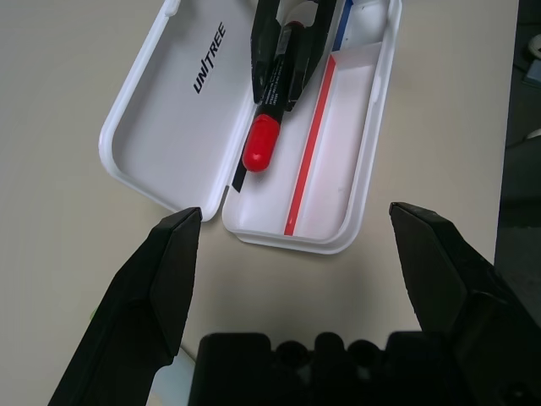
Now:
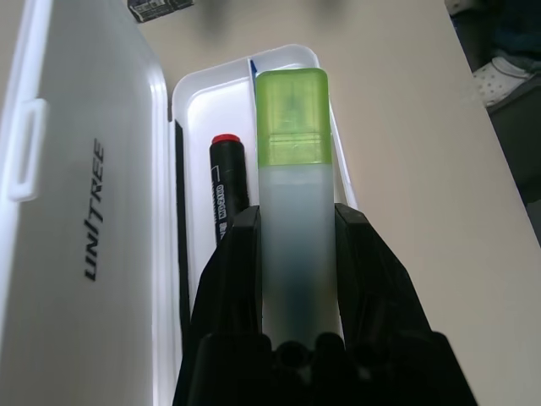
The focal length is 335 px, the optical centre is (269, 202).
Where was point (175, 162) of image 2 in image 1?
hidden
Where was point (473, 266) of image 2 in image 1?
[431, 192]
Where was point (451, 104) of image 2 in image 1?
[469, 89]
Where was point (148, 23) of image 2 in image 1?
out of view
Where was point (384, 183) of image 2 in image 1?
[395, 124]
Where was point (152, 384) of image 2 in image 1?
[202, 175]
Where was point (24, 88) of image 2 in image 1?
out of view
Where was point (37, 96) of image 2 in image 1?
out of view
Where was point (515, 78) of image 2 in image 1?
out of view
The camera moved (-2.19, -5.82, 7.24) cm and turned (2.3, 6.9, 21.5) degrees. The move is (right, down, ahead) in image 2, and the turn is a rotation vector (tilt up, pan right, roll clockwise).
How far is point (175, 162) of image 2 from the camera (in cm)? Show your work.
In image 1: hidden, so can't triangulate
Estimated depth ≈ 18.1 cm
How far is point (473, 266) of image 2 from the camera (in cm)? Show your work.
In image 1: (431, 192)
Lens distortion: small
With the camera's turn undone = (431, 192) rotated by (-2.3, -6.9, -21.5) degrees = (373, 157)
Shift in y = 157 − 266 = -109 px
Pixels from centre = 157 − 202 = -45 px
Depth = (focal length × move down − pixels from centre × move ahead) ÷ shift = (335 × (-5.82) − (-45) × 7.24) ÷ (-109) = (-1949.7 − (-325.8)) ÷ (-109) = -1623.9 ÷ (-109) = 14.9 cm
